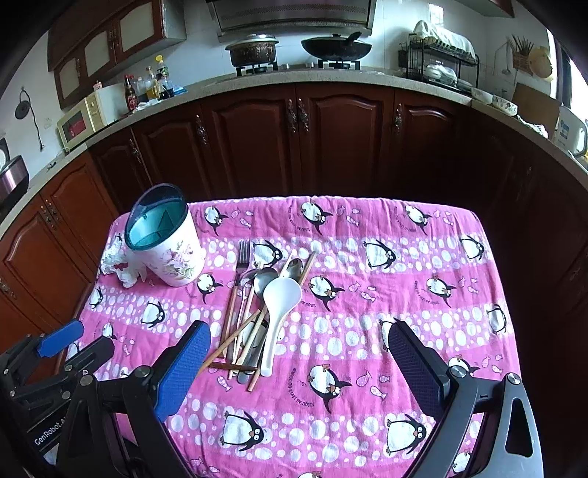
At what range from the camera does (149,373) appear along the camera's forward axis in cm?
6.7

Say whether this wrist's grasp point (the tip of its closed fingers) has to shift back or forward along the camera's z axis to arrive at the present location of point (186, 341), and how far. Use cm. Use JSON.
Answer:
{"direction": "back", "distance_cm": 3.8}

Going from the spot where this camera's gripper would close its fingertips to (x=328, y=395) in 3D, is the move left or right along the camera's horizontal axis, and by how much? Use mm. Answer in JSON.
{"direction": "right", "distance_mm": 37}

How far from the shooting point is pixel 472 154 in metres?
0.702

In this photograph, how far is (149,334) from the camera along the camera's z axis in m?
0.296

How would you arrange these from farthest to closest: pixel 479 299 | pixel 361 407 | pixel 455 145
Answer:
pixel 455 145
pixel 479 299
pixel 361 407

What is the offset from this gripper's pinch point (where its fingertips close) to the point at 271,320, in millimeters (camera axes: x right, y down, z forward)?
(-35, 44, 176)

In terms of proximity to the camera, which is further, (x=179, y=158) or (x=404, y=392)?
(x=179, y=158)

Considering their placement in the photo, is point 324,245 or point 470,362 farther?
point 324,245

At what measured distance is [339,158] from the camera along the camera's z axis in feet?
3.017

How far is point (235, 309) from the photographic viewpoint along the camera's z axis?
0.325 meters

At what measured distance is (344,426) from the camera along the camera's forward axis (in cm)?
20.5

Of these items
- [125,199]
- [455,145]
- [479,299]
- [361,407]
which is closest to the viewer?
[361,407]

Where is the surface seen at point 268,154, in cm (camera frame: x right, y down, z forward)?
(-12.3, -47.3, 92.0)

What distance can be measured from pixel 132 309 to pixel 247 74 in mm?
1137

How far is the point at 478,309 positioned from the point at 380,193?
88.2cm

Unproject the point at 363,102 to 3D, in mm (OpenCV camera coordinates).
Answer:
(269, -637, 715)

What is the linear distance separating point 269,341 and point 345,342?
0.328ft

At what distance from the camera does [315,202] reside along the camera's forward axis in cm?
39.4

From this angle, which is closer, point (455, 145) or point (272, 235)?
point (272, 235)

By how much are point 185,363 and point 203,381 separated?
0.213 m

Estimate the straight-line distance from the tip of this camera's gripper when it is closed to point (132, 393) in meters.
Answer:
0.096

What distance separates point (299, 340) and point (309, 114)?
0.850 meters

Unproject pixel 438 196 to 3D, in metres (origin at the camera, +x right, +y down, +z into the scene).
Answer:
(0.757, -0.346, 1.004)

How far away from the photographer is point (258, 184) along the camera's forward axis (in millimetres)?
1040

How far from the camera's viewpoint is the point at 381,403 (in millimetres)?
218

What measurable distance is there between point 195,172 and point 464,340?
1174 mm
